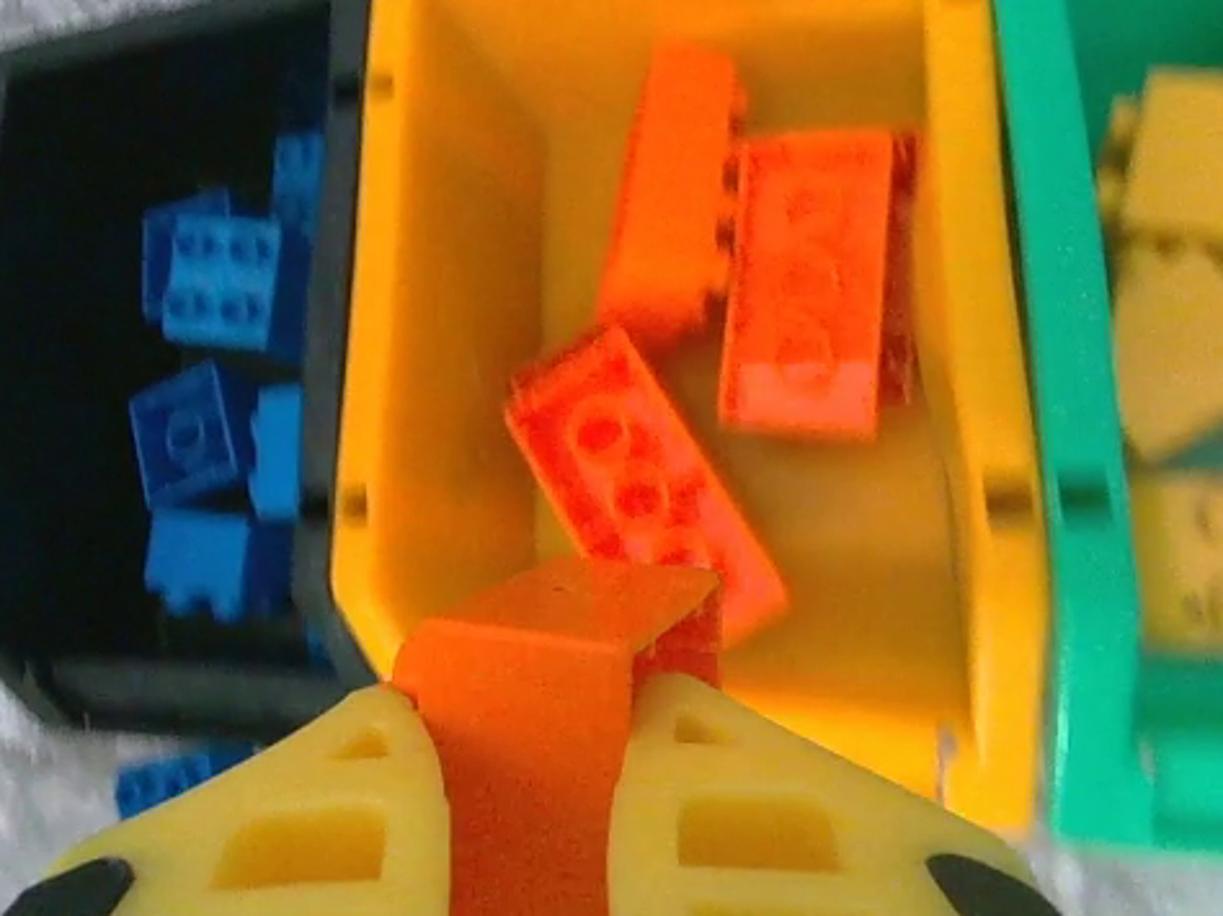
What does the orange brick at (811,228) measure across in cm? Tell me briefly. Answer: About 3.1 centimetres, judging by the image.
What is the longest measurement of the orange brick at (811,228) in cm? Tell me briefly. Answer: It comes to about 6.5 centimetres.
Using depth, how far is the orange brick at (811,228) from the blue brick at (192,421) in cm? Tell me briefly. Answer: Straight line: 17.4 centimetres.
